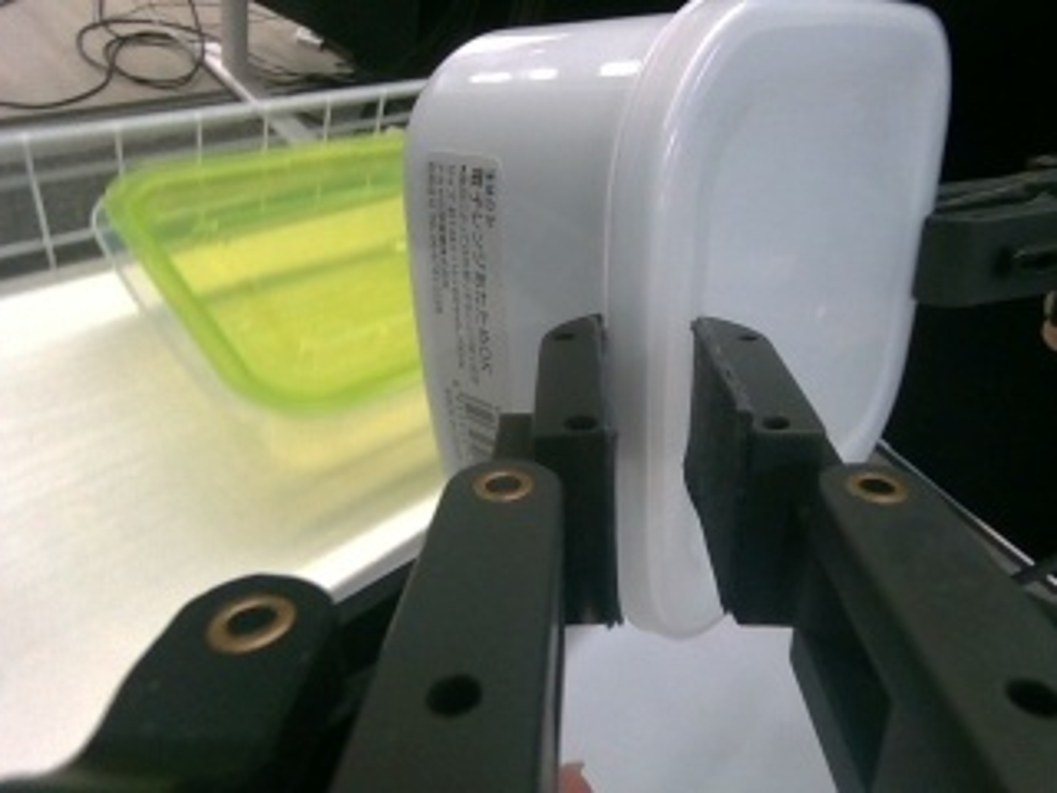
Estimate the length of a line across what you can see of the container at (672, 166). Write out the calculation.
Physical span ≈ 13.0 cm
Edge pixels: (417, 317), (910, 317)
Span in the image = 910 − 417 = 493 px
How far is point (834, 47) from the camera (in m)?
0.149
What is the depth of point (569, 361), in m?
0.101
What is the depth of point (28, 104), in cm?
151.1
